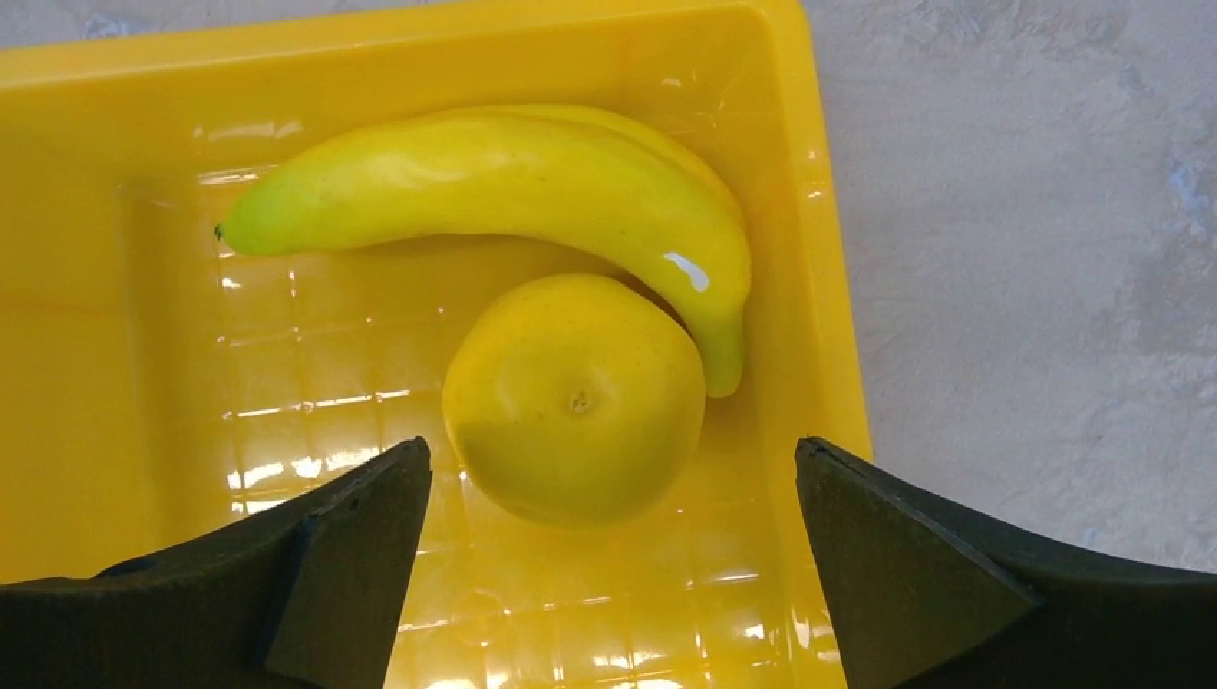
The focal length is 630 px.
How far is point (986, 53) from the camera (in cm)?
23.7
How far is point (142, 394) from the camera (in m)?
0.214
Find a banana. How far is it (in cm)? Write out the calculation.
Pixel: (564, 175)
Endpoints: (312, 147), (749, 280)
Apparent span = √((749 - 312)² + (280 - 147)²) = 457 px
Physical span ≈ 12.5 cm
Depth = focal length × physical span / apparent span = 630 × 12.5 / 457 = 17.2 cm
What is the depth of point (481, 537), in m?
0.220
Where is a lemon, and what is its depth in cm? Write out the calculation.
Pixel: (576, 381)
Endpoints: (501, 506), (645, 300)
Apparent span = √((645 - 501)² + (506 - 300)²) = 251 px
Physical span ≈ 6.6 cm
Depth = focal length × physical span / apparent span = 630 × 6.6 / 251 = 16.6 cm
